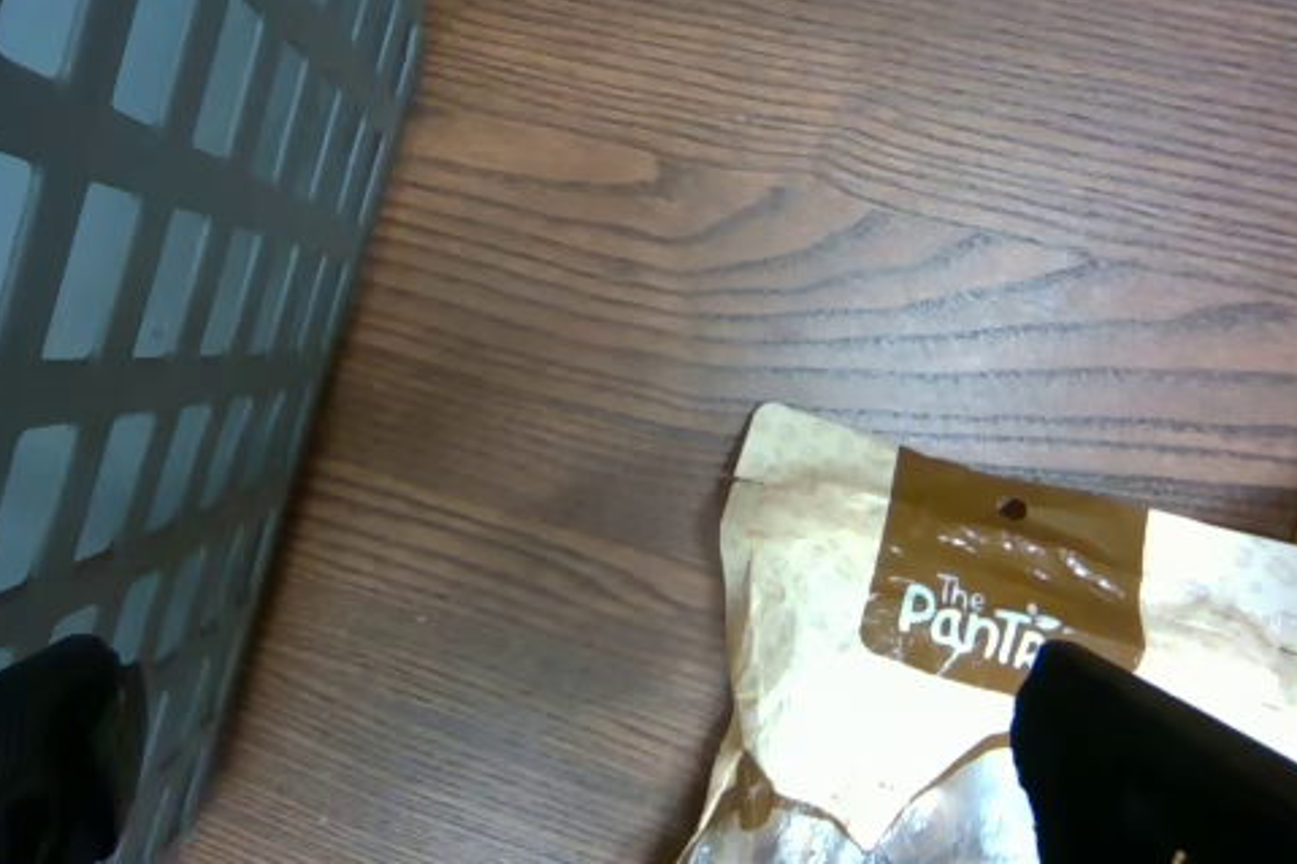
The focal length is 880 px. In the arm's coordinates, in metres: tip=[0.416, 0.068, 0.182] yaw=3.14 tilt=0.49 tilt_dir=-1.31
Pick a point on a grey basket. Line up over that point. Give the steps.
Grey basket: at (50, 93)
Going straight down, the gripper lands at: (629, 496)
Gap right in the picture ≈ -0.066 m
Gap up in the picture ≈ 0.071 m
Picture right, in the arm's axes = (cos(yaw), sin(yaw)) = (cos(3.14), sin(3.14)) = (-1.000, 0.002)
Picture up, in the arm's axes = (-sin(yaw), cos(yaw)) = (-0.002, -1.000)
Move = gap right · picture right + gap up · picture up = -0.066 · (-1.000, 0.002) + 0.071 · (-0.002, -1.000) = (0.066, -0.071) m
New position = tip + move = (0.416, 0.068) + (0.066, -0.071) = (0.482, -0.003) m
Distance to move = √(0.066² + (-0.071)²) = 0.097 m
Already lined up (within 0.02 m)? 0.097 ≥ 0.02, so no
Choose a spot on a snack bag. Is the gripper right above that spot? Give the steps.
Snack bag: at (911, 564)
Going straight down, the gripper lands at: (629, 496)
Gap right in the picture ≈ 0.079 m
Gap up in the picture ≈ -0.014 m
Picture right, in the arm's axes = (cos(yaw), sin(yaw)) = (cos(3.14), sin(3.14)) = (-1.000, 0.002)
Picture up, in the arm's axes = (-sin(yaw), cos(yaw)) = (-0.002, -1.000)
Move = gap right · picture right + gap up · picture up = 0.079 · (-1.000, 0.002) + (-0.014) · (-0.002, -1.000) = (-0.079, 0.014) m
New position = tip + move = (0.416, 0.068) + (-0.079, 0.014) = (0.337, 0.082) m
Distance to move = √((-0.079)² + 0.014²) = 0.080 m
Lined up (within 0.02 m)? 0.080 ≥ 0.02, so no
